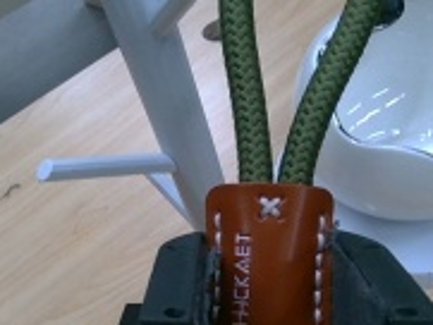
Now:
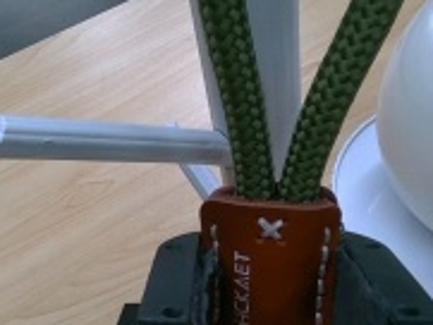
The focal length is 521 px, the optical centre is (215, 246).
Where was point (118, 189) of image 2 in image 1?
[112, 213]
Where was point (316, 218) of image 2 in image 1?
moved
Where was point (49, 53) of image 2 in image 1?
[40, 114]
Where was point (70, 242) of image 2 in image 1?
[80, 258]
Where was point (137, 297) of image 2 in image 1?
[139, 297]
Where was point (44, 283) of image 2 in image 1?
[65, 291]
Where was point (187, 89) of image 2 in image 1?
hidden
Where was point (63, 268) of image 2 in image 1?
[78, 278]
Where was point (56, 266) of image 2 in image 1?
[72, 277]
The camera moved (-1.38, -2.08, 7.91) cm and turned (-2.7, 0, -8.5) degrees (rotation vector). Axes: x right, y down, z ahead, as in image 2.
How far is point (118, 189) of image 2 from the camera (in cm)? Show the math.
Same point in image 1: (112, 213)
Lens distortion: small
With the camera's turn undone = (112, 213) rotated by (2.7, 0, 8.5) degrees = (119, 173)
Shift in y = 173 − 189 = -16 px
Pixels from centre = 173 − 246 = -73 px
Depth = (focal length × move down − pixels from centre × move ahead) / shift = (521 × (-2.08) − (-73) × 7.91) / (-16) = (-1083.68 − (-577.43)) / (-16) = -506.25 / (-16) = 31.6 cm
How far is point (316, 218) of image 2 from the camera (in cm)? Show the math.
Same point in image 1: it moved, so can't triangulate
Estimated depth ≈ 8.9 cm
